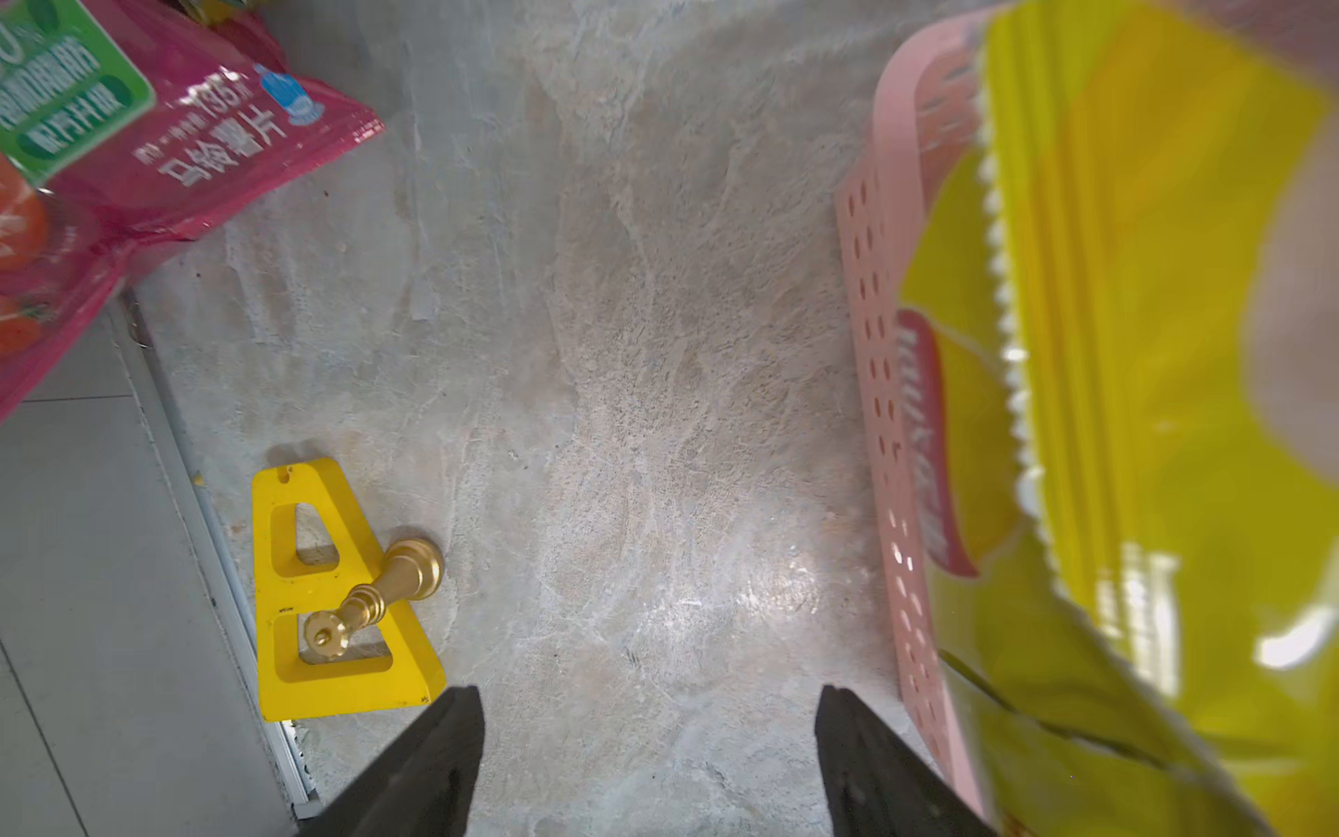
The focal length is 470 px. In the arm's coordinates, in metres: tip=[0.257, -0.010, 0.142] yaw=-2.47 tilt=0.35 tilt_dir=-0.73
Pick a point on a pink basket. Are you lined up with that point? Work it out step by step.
Pink basket: pixel (904, 181)
Where the gripper would land: (667, 512)
Gap right in the picture ≈ 0.066 m
Gap up in the picture ≈ 0.112 m
Picture right, in the arm's axes = (cos(yaw), sin(yaw)) = (cos(-2.47), sin(-2.47)) = (-0.783, -0.622)
Picture up, in the arm's axes = (-sin(yaw), cos(yaw)) = (0.622, -0.783)
Move = gap right × picture right + gap up × picture up = 0.066 × (-0.783, -0.622) + 0.112 × (0.622, -0.783) = (0.018, -0.129) m
New position = tip + move = (0.257, -0.010) + (0.018, -0.129) = (0.275, -0.139) m
Distance to move = √(0.018² + (-0.129)²) = 0.130 m
Lined up (within 0.02 m)? 0.130 ≥ 0.02, so no
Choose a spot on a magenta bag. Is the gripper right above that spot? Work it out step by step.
Magenta bag: pixel (160, 120)
Where the gripper would land: (667, 512)
Gap right in the picture ≈ -0.171 m
Gap up in the picture ≈ 0.143 m
Picture right, in the arm's axes = (cos(yaw), sin(yaw)) = (cos(-2.47), sin(-2.47)) = (-0.783, -0.622)
Picture up, in the arm's axes = (-sin(yaw), cos(yaw)) = (0.622, -0.783)
Move = gap right × picture right + gap up × picture up = -0.171 × (-0.783, -0.622) + 0.143 × (0.622, -0.783) = (0.223, -0.006) m
New position = tip + move = (0.257, -0.010) + (0.223, -0.006) = (0.480, -0.016) m
Distance to move = √(0.223² + (-0.006)²) = 0.223 m
Lined up (within 0.02 m)? 0.223 ≥ 0.02, so no
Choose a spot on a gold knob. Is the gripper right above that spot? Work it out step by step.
Gold knob: pixel (411, 577)
Where the gripper would land: (667, 512)
Gap right in the picture ≈ -0.123 m
Gap up in the picture ≈ -0.028 m
Picture right, in the arm's axes = (cos(yaw), sin(yaw)) = (cos(-2.47), sin(-2.47)) = (-0.783, -0.622)
Picture up, in the arm's axes = (-sin(yaw), cos(yaw)) = (0.622, -0.783)
Move = gap right × picture right + gap up × picture up = -0.123 × (-0.783, -0.622) + (-0.028) × (0.622, -0.783) = (0.079, 0.098) m
New position = tip + move = (0.257, -0.010) + (0.079, 0.098) = (0.336, 0.088) m
Distance to move = √(0.079² + 0.098²) = 0.126 m
Lined up (within 0.02 m)? 0.126 ≥ 0.02, so no
